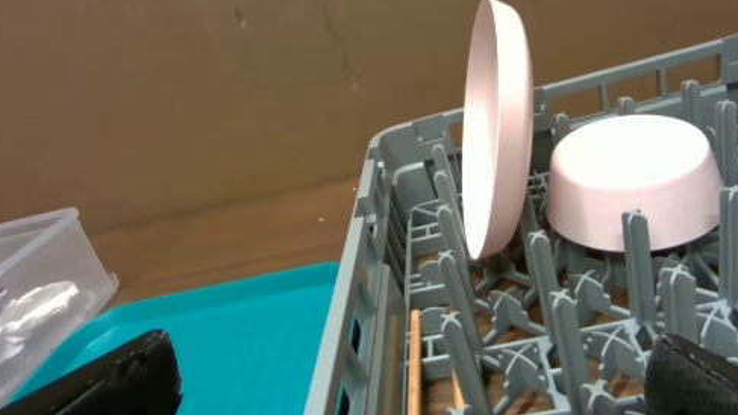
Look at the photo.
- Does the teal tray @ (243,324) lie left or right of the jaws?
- Left.
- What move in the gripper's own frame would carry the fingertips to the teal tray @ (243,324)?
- Left 14.8 cm, then down 22.4 cm, then forward 26.5 cm.
